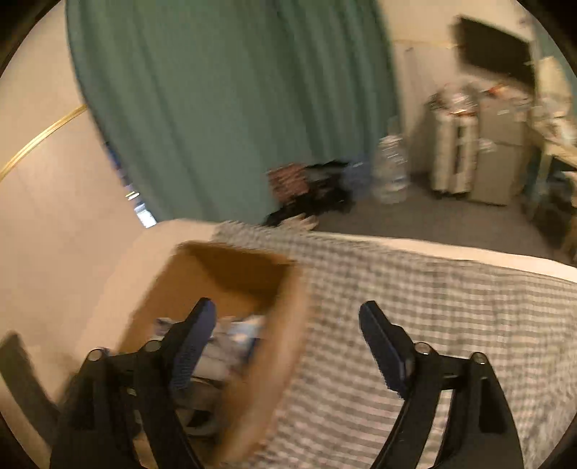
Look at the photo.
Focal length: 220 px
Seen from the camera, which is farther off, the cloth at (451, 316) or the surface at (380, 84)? The surface at (380, 84).
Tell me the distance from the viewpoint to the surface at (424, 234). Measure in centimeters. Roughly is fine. 118 cm.
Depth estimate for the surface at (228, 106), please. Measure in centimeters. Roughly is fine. 104 cm.
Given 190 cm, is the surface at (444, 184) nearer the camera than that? Yes.
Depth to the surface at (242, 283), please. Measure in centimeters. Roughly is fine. 40 cm.
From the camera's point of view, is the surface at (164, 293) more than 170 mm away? Yes.
